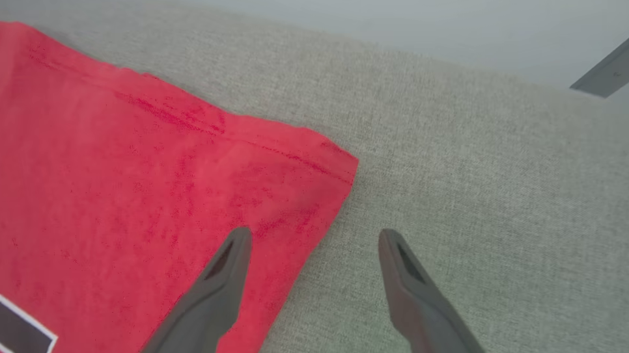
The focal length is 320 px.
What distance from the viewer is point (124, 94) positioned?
216 millimetres

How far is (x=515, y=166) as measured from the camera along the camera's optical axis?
0.185 metres

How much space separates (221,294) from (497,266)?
0.474 ft

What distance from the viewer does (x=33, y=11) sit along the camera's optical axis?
0.922 ft

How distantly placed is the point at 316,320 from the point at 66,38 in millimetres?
291

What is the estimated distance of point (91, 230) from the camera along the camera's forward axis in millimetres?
176

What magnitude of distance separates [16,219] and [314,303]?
184 millimetres

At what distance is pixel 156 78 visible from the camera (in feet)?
0.717

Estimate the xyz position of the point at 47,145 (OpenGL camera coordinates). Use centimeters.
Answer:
(-17.3, 2.0, -20.4)

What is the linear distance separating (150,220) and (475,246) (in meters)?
0.178

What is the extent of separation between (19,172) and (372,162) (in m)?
0.220

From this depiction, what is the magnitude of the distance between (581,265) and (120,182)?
0.844 ft

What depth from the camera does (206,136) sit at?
0.653 feet

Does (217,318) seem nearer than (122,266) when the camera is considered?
Yes

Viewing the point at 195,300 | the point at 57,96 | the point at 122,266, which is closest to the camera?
the point at 195,300

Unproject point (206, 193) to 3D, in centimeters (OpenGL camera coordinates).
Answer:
(-6.0, -1.0, -17.9)

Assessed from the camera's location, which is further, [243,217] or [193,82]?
[193,82]

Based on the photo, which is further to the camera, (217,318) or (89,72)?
(89,72)

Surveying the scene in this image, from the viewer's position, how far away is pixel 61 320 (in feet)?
0.522

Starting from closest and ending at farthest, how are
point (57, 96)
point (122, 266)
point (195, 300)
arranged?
point (195, 300)
point (122, 266)
point (57, 96)

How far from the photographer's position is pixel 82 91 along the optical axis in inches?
8.75

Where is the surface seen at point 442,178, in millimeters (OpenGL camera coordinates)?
(73, -1, -185)

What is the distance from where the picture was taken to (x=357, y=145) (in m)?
0.197
